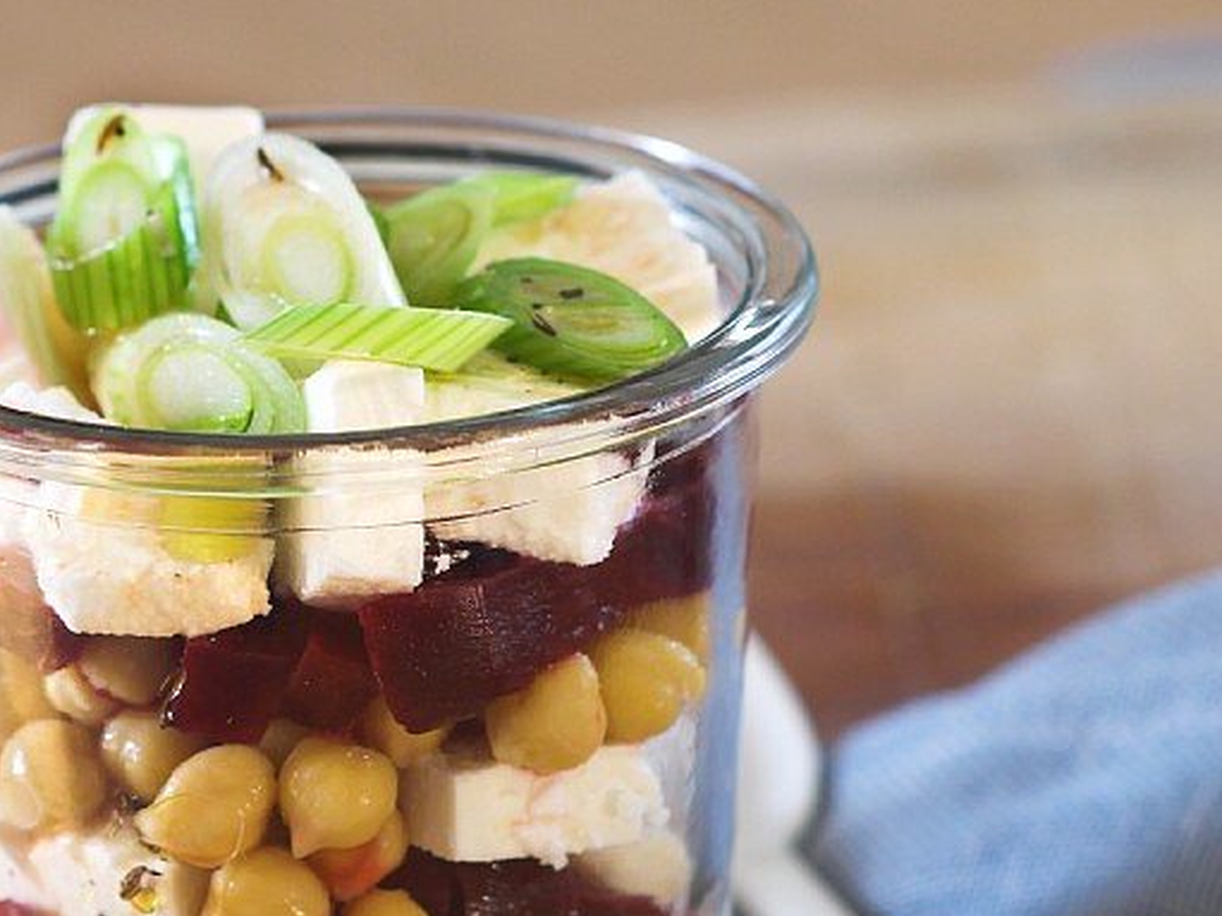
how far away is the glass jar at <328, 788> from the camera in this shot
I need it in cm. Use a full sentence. The camera is separated from the glass jar at <328, 788> by 49.5 centimetres.
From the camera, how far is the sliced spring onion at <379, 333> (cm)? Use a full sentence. The camera sees the sliced spring onion at <379, 333> at a depth of 50.2 centimetres.
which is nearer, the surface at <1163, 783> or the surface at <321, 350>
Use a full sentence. Of the surface at <1163, 783> and the surface at <321, 350>, the shallower in depth is the surface at <321, 350>.
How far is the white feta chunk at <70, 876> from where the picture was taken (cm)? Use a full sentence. The camera sees the white feta chunk at <70, 876> at a depth of 51.4 centimetres.
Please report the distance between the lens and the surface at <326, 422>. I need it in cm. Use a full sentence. The image puts the surface at <326, 422> at a depth of 49.4 centimetres.
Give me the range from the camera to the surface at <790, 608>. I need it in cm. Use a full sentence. The range from the camera to the surface at <790, 608> is 71.2 centimetres.
